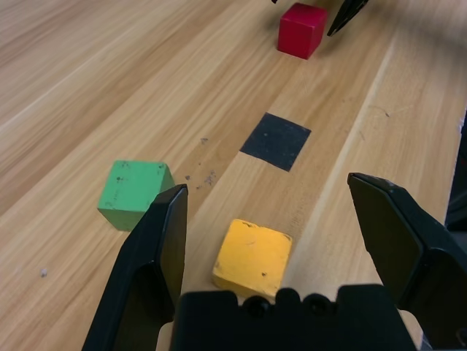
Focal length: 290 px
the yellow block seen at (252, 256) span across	39 millimeters
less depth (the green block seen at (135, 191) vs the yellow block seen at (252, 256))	the yellow block
